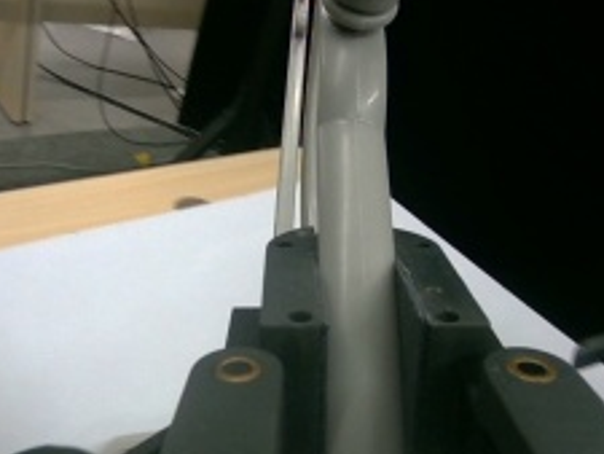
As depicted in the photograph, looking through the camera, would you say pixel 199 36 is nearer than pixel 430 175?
No

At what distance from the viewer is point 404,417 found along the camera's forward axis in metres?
0.085

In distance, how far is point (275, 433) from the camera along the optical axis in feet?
0.198

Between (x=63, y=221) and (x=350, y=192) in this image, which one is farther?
(x=63, y=221)

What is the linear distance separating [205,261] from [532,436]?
0.487 meters

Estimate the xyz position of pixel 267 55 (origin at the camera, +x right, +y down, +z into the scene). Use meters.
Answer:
(-0.090, -0.444, 1.514)

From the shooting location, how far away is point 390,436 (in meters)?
0.084

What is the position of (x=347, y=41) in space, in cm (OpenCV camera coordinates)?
(1.0, -3.9, 12.4)

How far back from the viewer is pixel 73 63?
211.3 cm

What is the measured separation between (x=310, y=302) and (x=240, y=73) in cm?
157.7

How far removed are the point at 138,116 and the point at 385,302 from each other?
1.989 meters

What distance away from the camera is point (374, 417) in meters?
0.084

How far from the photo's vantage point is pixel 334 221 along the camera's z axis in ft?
0.344

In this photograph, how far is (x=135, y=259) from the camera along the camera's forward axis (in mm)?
504

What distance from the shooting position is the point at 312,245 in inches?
4.32

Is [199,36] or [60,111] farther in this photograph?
[60,111]

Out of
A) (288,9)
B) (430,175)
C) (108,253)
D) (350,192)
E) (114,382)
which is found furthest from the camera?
(288,9)

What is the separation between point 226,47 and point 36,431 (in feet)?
4.348

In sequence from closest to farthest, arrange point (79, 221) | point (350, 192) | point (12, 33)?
point (350, 192)
point (79, 221)
point (12, 33)

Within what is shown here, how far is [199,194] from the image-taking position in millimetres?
642

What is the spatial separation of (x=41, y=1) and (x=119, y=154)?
0.457 metres

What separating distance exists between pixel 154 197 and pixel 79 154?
3.950 ft

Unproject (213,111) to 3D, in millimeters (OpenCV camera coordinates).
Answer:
(-252, -328, 1664)
